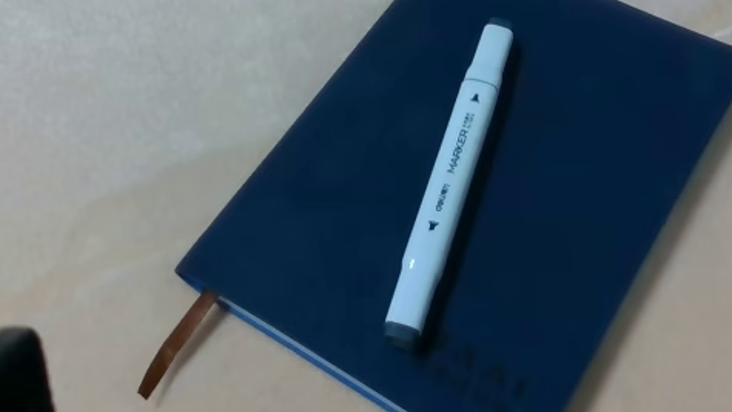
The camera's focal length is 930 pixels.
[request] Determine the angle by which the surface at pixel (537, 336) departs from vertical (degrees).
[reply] 89°.
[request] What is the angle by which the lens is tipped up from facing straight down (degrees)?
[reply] 28°.
